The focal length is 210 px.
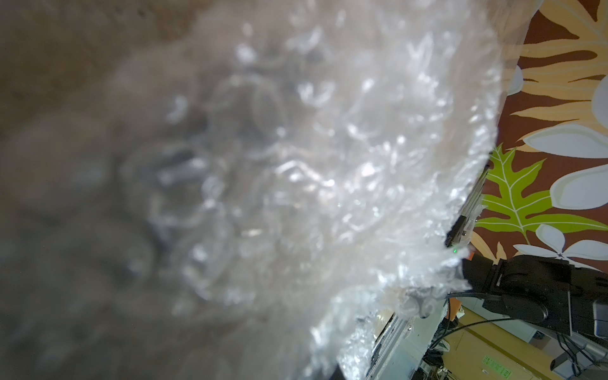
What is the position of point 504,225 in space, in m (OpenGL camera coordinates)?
(0.520, -0.091, -0.544)

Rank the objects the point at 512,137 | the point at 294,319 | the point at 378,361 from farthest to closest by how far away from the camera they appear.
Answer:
the point at 512,137, the point at 378,361, the point at 294,319

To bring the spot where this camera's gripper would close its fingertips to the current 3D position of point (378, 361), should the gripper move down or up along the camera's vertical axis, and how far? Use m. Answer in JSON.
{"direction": "down", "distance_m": 0.154}

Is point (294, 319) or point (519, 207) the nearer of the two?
point (294, 319)

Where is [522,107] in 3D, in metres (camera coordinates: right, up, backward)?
(0.467, 0.159, -0.448)

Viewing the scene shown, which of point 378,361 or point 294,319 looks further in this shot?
point 378,361

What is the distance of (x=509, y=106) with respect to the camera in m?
0.463

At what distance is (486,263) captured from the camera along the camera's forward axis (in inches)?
12.90

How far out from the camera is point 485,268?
1.068 ft

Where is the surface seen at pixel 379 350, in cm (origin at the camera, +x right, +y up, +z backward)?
(9.3, -18.5, -25.7)

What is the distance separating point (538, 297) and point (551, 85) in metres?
0.390

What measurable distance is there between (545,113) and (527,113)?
2.6cm

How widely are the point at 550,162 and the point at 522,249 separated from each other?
218 mm

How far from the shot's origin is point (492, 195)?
0.542 m

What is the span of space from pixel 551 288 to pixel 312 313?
0.369m

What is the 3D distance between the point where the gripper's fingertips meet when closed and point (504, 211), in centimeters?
67.3

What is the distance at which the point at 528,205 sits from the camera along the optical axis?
0.497 meters

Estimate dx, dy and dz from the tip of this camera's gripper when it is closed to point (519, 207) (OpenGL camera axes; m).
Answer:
(0.521, 0.005, -0.415)

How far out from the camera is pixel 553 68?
0.402 meters

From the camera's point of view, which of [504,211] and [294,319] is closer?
[294,319]

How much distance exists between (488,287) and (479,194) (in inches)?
11.48

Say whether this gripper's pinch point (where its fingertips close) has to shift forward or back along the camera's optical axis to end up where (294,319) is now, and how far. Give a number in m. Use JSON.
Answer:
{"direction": "back", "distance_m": 0.024}

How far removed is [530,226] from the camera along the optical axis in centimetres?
50.8

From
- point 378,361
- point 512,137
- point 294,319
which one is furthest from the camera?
point 512,137

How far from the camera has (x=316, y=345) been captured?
6.6cm

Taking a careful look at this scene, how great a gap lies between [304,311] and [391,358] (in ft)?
1.046

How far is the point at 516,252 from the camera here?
547 millimetres
